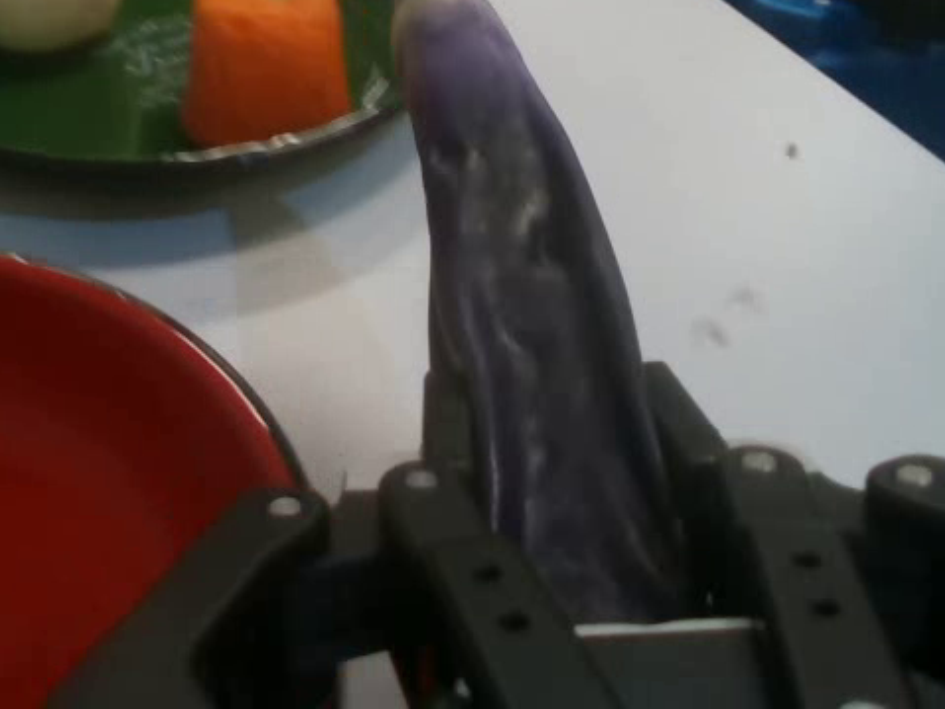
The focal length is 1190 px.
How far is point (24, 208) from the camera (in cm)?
37.6
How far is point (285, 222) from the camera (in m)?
0.38
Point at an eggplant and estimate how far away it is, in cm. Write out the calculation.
Location: (535, 334)
Edge pixels: (431, 308), (616, 267)
Apparent size = sqrt((616 - 431)^2 + (308 - 267)^2) = 189 px
Real size: about 2.9 cm
Depth = focal length * real size / apparent size = 1190 * 2.9 / 189 = 18.3 cm
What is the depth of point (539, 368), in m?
0.18
